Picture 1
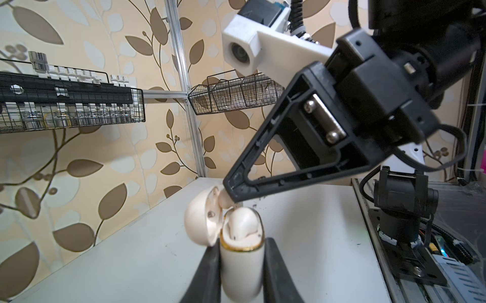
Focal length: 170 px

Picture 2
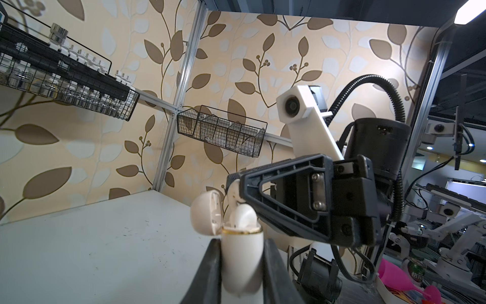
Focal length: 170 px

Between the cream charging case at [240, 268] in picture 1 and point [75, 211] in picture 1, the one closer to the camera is the cream charging case at [240, 268] in picture 1.
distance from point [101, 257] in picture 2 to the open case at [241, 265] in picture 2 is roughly 52.0 cm
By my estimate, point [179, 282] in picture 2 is 41.2 cm from the camera.
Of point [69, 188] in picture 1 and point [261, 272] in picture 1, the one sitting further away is point [69, 188] in picture 1.
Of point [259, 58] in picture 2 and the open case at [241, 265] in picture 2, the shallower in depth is the open case at [241, 265] in picture 2.
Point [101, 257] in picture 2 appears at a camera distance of 41.2 cm.
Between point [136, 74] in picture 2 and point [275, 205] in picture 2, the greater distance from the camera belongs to point [136, 74] in picture 2.
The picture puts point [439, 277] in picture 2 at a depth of 84.2 cm.
